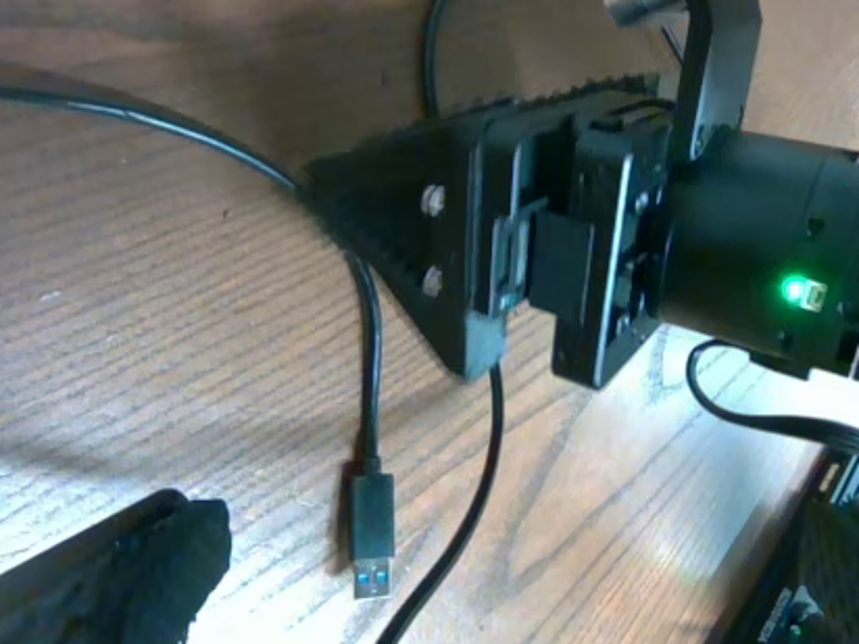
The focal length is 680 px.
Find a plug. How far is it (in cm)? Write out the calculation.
Position in the image: (374, 484)
Edge pixels: (372, 469), (372, 597)
Span in the image = 597 − 469 = 128 px
Actual span ≈ 4.3 cm
Depth = focal length × actual span / span in the image = 680 × 4.3 / 128 = 22.8 cm
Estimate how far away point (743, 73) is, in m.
0.175
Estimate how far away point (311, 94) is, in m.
0.223
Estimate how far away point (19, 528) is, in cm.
16.2
